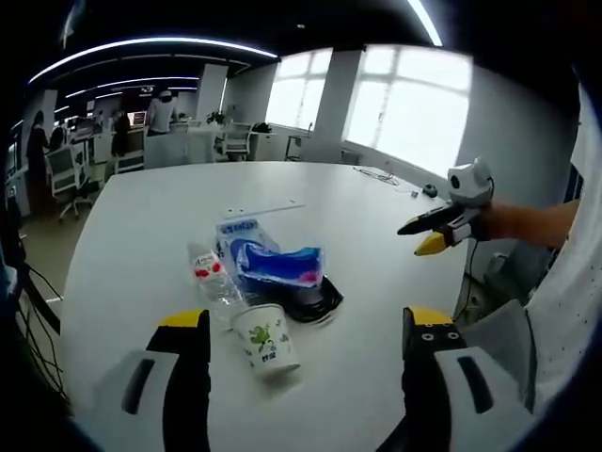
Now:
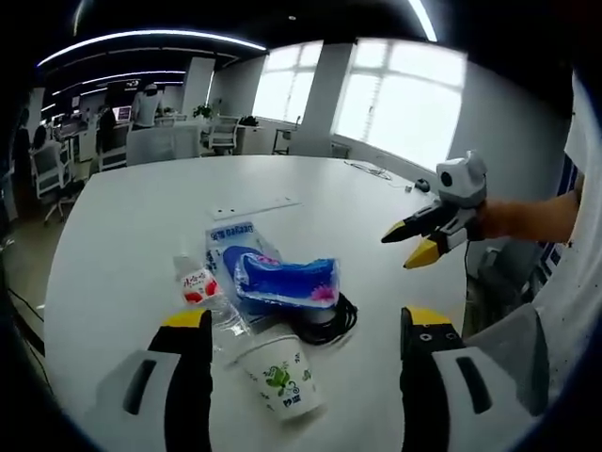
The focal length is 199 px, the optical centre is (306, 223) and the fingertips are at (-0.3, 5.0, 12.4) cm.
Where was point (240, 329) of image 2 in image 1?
[237, 301]
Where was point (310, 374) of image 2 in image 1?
[288, 337]
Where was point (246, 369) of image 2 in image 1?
[237, 330]
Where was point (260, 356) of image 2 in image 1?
[248, 318]
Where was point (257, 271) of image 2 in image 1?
[256, 257]
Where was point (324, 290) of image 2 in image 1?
[310, 274]
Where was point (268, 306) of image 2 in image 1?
[261, 284]
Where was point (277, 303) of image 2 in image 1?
[268, 282]
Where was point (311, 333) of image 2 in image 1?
[299, 311]
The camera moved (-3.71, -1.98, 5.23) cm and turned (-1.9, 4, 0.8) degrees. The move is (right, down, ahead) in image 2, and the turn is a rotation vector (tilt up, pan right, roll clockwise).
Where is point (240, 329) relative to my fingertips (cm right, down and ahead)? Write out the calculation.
Same point in image 1: (237, 301)
Lens distortion: too large to triangulate
Estimated depth ≈ 19.7 cm
Right of the camera ≈ -7.6 cm
Down from the camera ≈ 12.1 cm
From the fingertips = (right, down, depth) - fingertips = (-7.6, 12.1, 19.7) - (-0.3, 5.0, 12.4) = (-7.3, 7.1, 7.3) cm
Between the fingers? no
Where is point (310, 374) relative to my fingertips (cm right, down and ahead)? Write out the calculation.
Same point in image 1: (288, 337)
Lens distortion: too large to triangulate
Estimated depth ≈ 15.4 cm
Right of the camera ≈ 0.4 cm
Down from the camera ≈ 14.8 cm
From the fingertips = (right, down, depth) - fingertips = (0.4, 14.8, 15.4) - (-0.3, 5.0, 12.4) = (0.7, 9.8, 3.0) cm
Between the fingers? no
